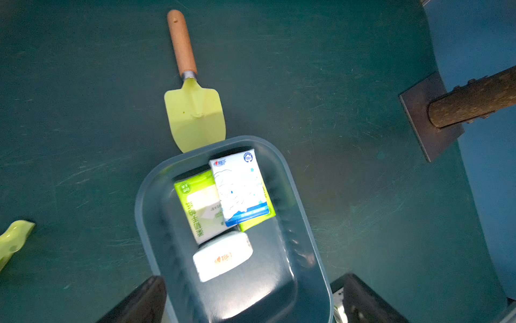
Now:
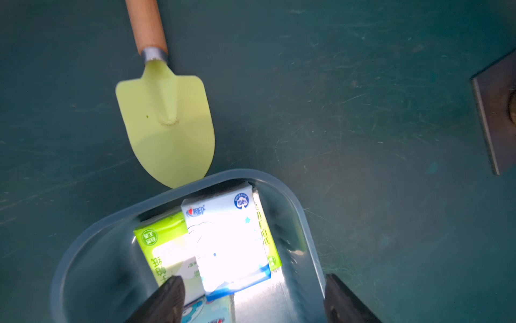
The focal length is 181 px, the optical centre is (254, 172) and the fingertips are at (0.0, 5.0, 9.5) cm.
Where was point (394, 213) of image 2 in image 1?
[357, 188]
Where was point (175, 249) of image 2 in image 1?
[202, 197]
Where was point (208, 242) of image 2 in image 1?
[227, 184]
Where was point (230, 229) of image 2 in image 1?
[241, 175]
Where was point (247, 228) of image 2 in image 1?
[252, 175]
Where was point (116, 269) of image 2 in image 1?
[159, 214]
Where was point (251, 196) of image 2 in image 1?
[253, 155]
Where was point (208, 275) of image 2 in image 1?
[227, 207]
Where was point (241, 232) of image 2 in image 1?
[248, 177]
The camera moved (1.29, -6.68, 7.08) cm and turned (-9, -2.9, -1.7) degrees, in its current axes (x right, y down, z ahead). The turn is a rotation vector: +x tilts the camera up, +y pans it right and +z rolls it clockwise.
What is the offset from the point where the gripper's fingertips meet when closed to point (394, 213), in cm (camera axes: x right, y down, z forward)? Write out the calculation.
Match in image 1: (357, 188)
Lens distortion: small
Without the rotation = (357, 188) rotated by (9, 2.9, 1.7) degrees = (369, 163)
Shift in y = 163 - 213 = -50 px
Pixels from centre = 163 - 172 = -9 px
Depth = (focal length * move down - pixels from centre * move ahead) / shift = (181 * (-6.68) - (-9) * 7.08) / (-50) = (-1209.08 - (-63.72)) / (-50) = -1145.36 / (-50) = 22.9 cm
Right of the camera ≈ 17.8 cm
Down from the camera ≈ 4.8 cm
Offset = (right, down, depth) - fingertips = (17.8, 4.8, 22.9) - (0.0, 5.0, 9.5) = (17.8, -0.2, 13.4) cm
Is that point where the fingertips would close? no
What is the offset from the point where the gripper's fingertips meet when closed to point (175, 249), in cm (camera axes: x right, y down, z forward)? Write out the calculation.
Match in image 1: (202, 197)
Lens distortion: small
Without the rotation = (202, 197) rotated by (9, 2.9, 1.7) degrees = (212, 167)
Shift in y = 167 - 249 = -82 px
Pixels from centre = 167 - 172 = -5 px
Depth = (focal length * move down - pixels from centre * move ahead) / shift = (181 * (-6.68) - (-5) * 7.08) / (-82) = (-1209.08 - (-35.4)) / (-82) = -1173.68 / (-82) = 14.3 cm
Right of the camera ≈ -6.3 cm
Down from the camera ≈ 5.6 cm
Offset = (right, down, depth) - fingertips = (-6.3, 5.6, 14.3) - (0.0, 5.0, 9.5) = (-6.3, 0.6, 4.8) cm
Is that point where the fingertips would close? no
